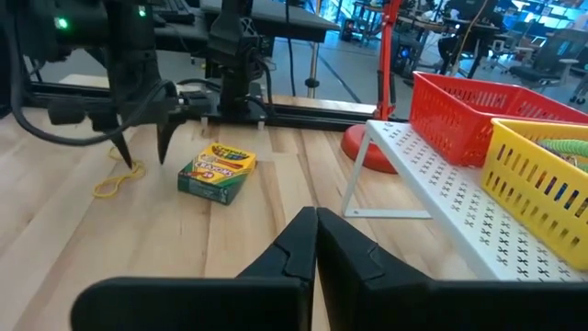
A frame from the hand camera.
* **width of the yellow-and-green crayon box:** 79 millimetres
* **distance camera to the yellow basket:** 201 millimetres
* **Euclidean distance the yellow-and-green crayon box at (213, 176) to the yellow basket at (534, 183):** 326 millimetres
* **the yellow-and-green crayon box camera distance:** 388 millimetres
